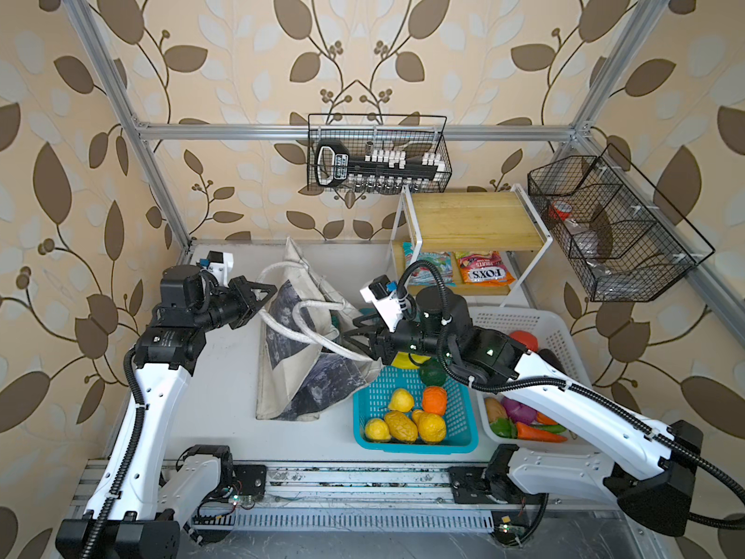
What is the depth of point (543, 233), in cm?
75.8
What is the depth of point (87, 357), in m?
0.779
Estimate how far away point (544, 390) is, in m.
0.456
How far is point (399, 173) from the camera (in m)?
0.844
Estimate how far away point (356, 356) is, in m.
0.677
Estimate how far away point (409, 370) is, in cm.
93.0
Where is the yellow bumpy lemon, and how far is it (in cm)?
(399, 426), 79.2 cm
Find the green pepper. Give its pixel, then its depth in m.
(504, 426), 0.786 m
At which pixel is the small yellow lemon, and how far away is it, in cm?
(377, 429), 78.1 cm
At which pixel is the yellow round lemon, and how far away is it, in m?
(432, 427), 0.775 m
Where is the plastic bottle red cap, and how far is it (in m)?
(582, 235), 0.715 m
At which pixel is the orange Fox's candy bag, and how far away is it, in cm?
(478, 269), 90.6 cm
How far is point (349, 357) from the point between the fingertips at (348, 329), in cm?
5.8
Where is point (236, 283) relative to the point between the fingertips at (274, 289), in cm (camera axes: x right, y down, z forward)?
-5.3, -1.3, -9.3
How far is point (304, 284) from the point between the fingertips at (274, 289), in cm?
11.4
